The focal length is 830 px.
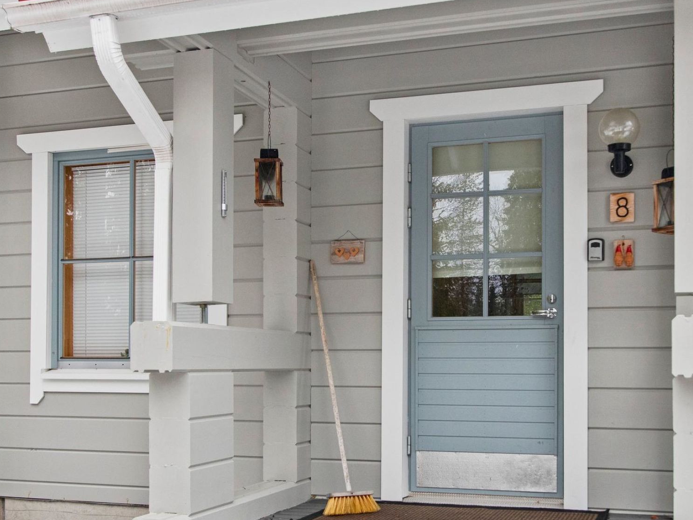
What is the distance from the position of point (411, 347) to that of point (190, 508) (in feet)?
4.61

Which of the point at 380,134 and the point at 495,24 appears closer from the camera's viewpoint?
the point at 495,24

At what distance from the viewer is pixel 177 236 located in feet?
11.5

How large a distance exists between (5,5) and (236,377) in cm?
212

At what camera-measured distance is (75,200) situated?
487 centimetres

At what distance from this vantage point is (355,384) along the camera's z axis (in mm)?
4223

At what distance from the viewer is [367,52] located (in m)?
4.30

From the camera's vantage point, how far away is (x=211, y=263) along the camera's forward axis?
3432mm

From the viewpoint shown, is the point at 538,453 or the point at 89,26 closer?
the point at 89,26

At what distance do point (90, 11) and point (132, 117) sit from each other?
48cm

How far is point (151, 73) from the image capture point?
472 cm

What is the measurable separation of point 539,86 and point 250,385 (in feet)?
6.92

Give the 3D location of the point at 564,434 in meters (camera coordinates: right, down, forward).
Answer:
(1.01, 0.81, 3.83)

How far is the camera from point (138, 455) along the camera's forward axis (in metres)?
4.54

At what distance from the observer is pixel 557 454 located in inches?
152

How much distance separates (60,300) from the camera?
4812 mm

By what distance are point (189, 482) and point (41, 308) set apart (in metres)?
1.97

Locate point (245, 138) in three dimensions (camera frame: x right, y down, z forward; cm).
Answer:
(-53, -65, 446)

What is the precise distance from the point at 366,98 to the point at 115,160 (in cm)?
150

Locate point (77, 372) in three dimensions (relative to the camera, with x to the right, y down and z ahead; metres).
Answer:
(-1.48, 0.62, 4.68)

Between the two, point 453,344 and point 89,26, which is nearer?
point 89,26
